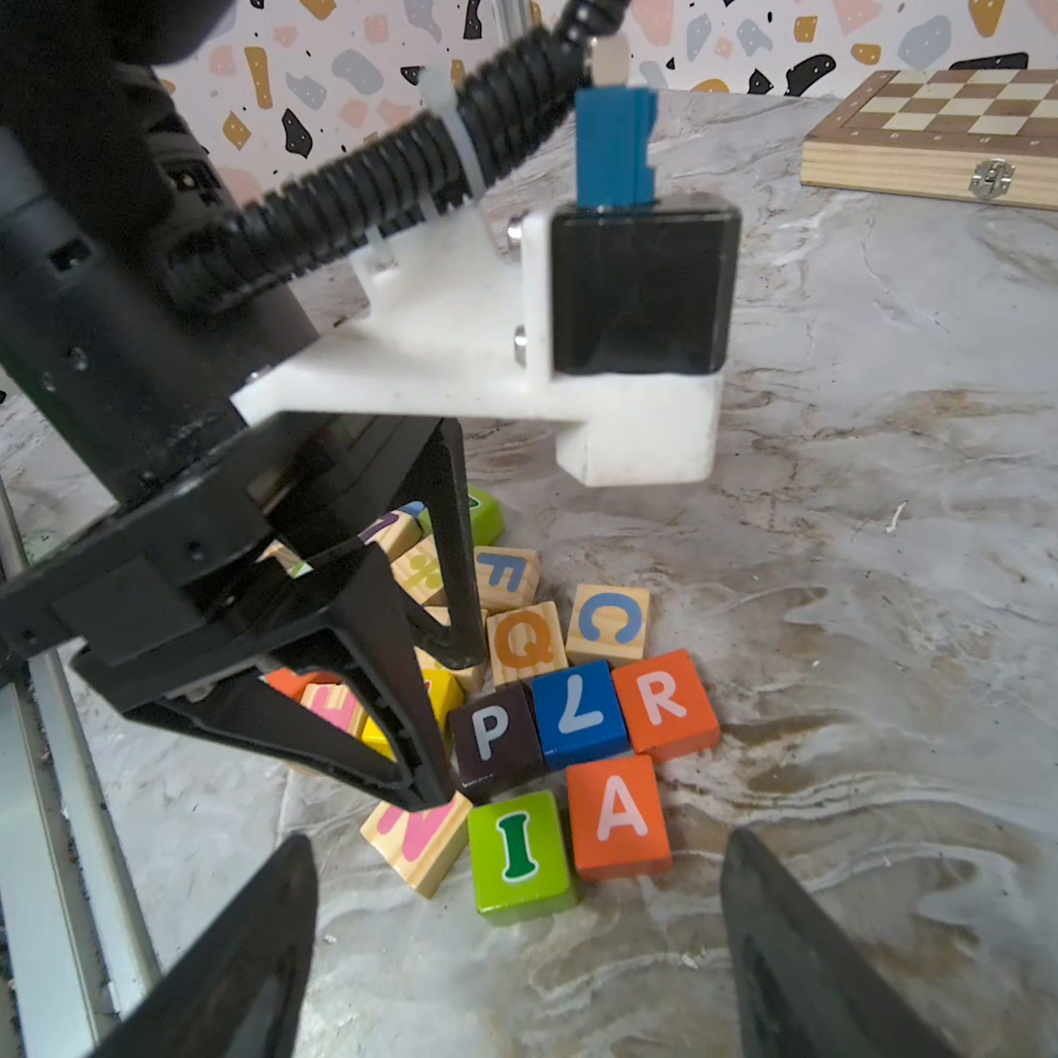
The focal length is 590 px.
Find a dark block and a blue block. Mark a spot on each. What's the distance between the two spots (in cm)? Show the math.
Dark block: pixel (494, 733), depth ≈ 21.4 cm
Blue block: pixel (576, 707), depth ≈ 21.2 cm
Difference in the image plane ≈ 3.1 cm
Depth difference = 21.4 − 21.2 = 0.2 cm
Straight-line distance = √(difference in the image plane² + depth difference²) = √(3.1² + 0.2²) = 3.1 cm
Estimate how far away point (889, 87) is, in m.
0.440
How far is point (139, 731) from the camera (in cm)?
26.8
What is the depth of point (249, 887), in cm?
8.1
